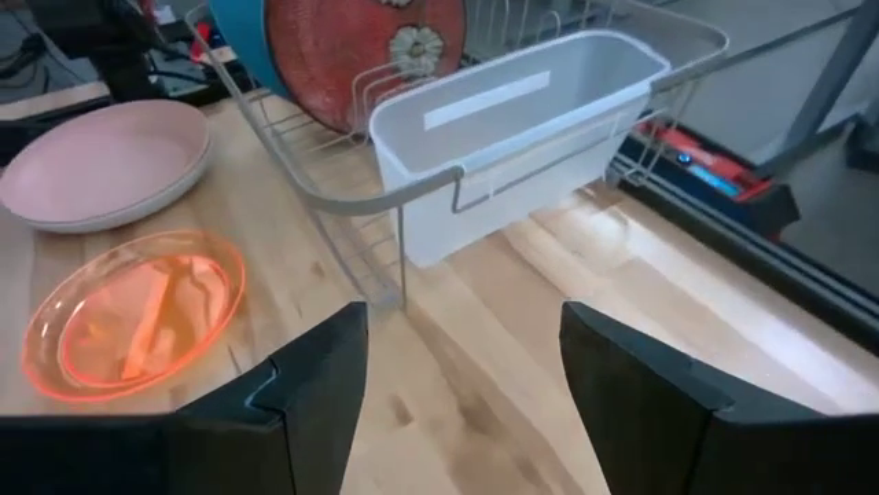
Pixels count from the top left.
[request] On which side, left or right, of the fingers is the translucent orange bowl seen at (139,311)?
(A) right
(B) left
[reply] B
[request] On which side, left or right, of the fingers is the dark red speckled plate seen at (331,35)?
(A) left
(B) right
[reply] A
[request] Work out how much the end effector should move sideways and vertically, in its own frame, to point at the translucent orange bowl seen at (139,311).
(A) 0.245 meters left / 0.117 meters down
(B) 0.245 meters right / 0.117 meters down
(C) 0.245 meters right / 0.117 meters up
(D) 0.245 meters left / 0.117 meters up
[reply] A
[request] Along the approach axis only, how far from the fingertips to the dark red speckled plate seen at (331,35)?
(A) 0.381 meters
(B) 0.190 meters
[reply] A
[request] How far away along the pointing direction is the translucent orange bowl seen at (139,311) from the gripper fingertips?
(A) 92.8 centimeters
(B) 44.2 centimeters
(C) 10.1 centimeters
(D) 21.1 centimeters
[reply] D
